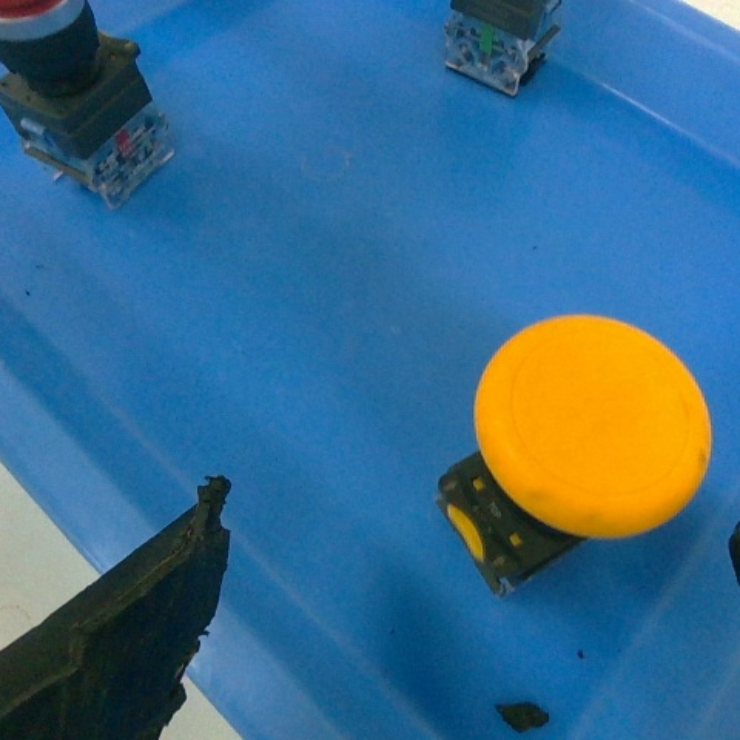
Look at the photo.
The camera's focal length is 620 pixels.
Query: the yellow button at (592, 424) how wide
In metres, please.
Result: 0.037
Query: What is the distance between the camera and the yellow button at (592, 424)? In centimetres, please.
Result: 9.5
